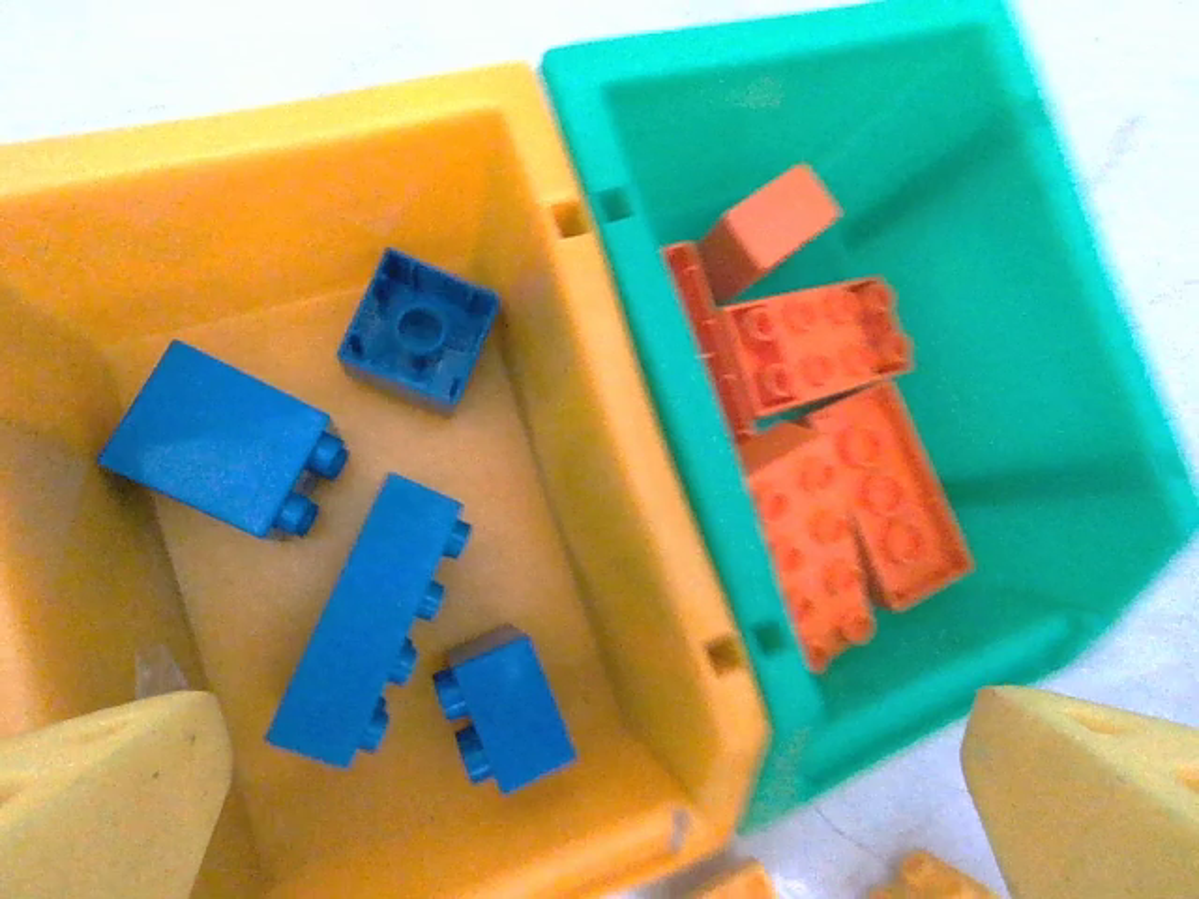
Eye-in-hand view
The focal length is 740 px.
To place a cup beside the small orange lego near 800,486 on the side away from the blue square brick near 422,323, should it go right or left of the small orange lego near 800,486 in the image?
right

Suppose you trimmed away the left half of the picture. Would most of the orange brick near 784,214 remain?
yes

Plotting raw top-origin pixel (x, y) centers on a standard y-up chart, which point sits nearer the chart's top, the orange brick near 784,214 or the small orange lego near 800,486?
the small orange lego

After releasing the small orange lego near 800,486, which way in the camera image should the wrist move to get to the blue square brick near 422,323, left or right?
left

